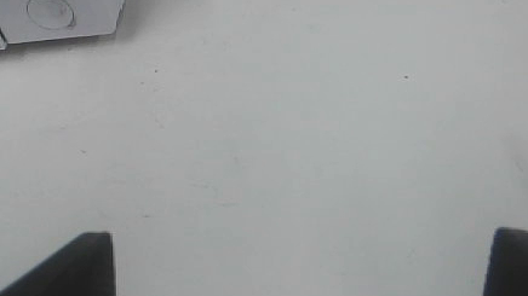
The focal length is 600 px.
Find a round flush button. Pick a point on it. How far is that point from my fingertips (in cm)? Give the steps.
Where the fingertips would meet: pixel (301, 272), depth ≈ 12.0 cm
Round flush button: pixel (49, 12), depth ≈ 49.6 cm
Forward = object depth − fingertip depth = 49.6 − 12.0 = 37.6 cm
Right of the fingertips ≈ -20.5 cm
Down from the fingertips ≈ -11.6 cm
Straight-line distance = √(forward² + right² + down²) = √(37.6² + (-20.5)² + (-11.6)²) = 44.4 cm
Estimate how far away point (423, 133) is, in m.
0.445
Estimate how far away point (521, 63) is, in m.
0.489
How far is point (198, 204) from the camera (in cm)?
41.5
